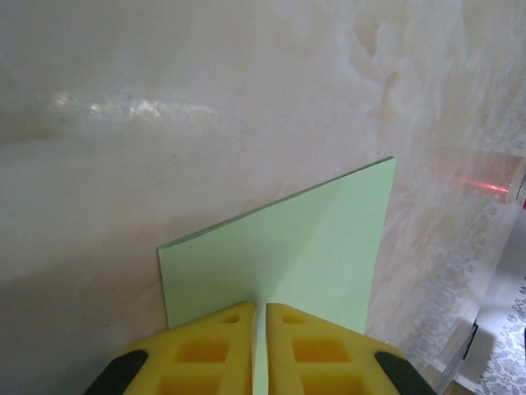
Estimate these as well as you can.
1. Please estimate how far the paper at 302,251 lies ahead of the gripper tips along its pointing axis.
Still 1.6 cm.
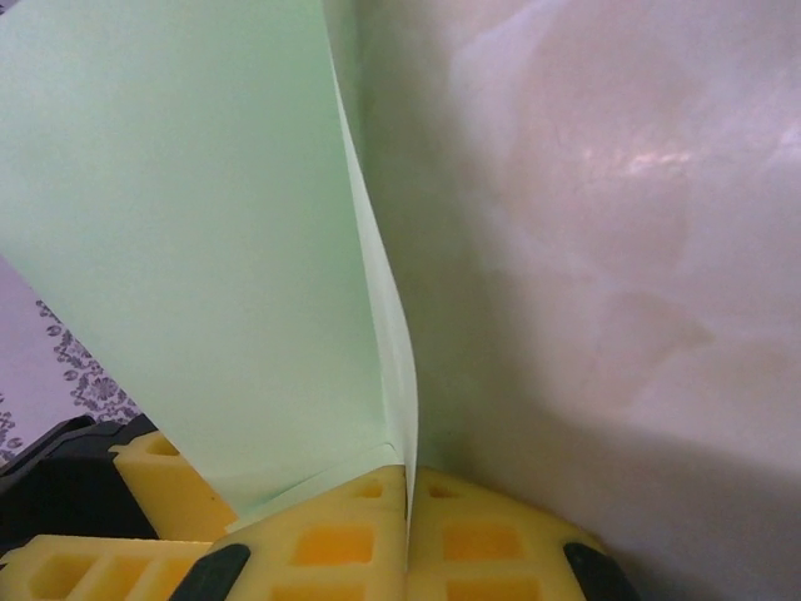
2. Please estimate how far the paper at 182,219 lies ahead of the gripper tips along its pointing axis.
Still 1.3 cm.
